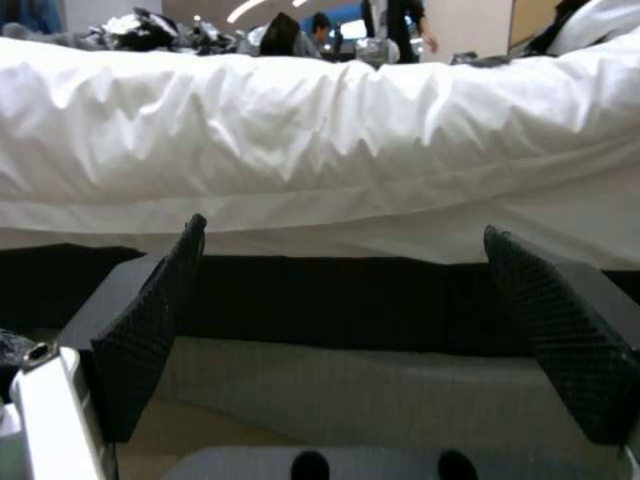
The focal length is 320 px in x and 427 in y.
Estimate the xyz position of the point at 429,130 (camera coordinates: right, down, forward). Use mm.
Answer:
(143, -110, 430)

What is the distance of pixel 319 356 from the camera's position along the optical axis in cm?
58.7

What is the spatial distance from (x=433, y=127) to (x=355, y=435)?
433 mm

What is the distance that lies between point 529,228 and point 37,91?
723 mm

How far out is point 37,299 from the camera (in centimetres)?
55.3

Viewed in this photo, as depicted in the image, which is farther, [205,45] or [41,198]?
[205,45]

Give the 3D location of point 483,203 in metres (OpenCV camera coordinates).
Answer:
(0.234, -0.040, 0.466)

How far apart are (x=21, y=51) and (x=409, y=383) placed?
71.2cm

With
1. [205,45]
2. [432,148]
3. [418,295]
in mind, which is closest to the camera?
[432,148]

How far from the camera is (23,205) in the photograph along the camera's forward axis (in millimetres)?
469

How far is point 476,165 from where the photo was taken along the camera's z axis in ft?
1.44

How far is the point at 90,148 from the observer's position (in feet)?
1.49

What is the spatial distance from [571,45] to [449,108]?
480 mm

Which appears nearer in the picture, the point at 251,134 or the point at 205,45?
the point at 251,134

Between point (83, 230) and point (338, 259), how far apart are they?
393 millimetres

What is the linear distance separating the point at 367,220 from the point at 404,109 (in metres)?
0.12

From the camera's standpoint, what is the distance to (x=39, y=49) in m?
0.47

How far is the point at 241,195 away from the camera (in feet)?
1.53

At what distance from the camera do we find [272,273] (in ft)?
1.75

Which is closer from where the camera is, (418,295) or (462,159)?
(462,159)

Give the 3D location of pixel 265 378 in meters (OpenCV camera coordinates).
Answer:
(-0.111, 0.201, 0.631)

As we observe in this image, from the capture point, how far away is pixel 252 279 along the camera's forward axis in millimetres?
536

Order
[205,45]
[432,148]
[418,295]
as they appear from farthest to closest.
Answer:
[205,45], [418,295], [432,148]
